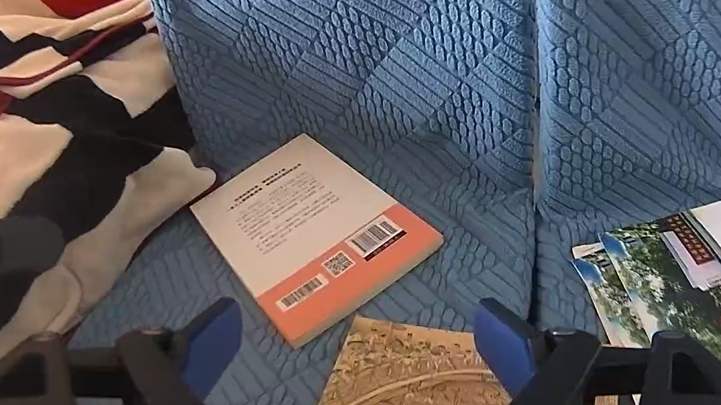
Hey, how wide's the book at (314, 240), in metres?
0.146
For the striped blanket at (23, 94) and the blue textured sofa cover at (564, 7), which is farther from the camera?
striped blanket
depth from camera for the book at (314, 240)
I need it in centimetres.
42.0
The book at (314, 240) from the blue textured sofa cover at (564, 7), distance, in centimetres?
27.1
